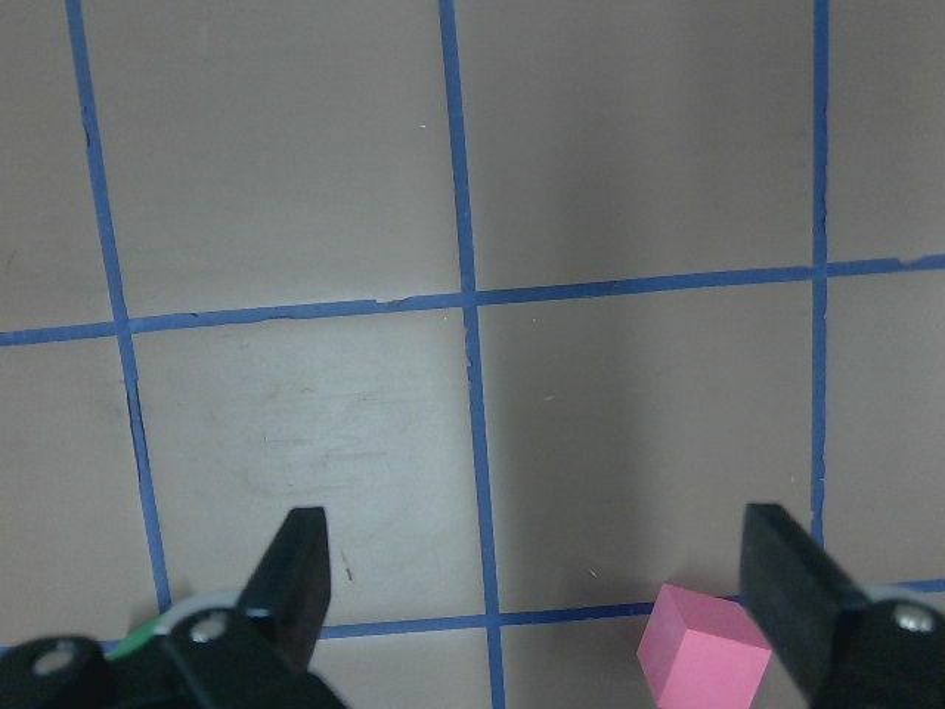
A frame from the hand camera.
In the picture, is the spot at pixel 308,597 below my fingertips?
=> Yes.
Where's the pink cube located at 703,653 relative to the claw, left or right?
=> Going by the photo, right.
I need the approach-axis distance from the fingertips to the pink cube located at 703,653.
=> Looks like 25.2 cm.
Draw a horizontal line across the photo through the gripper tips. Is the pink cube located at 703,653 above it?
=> No.
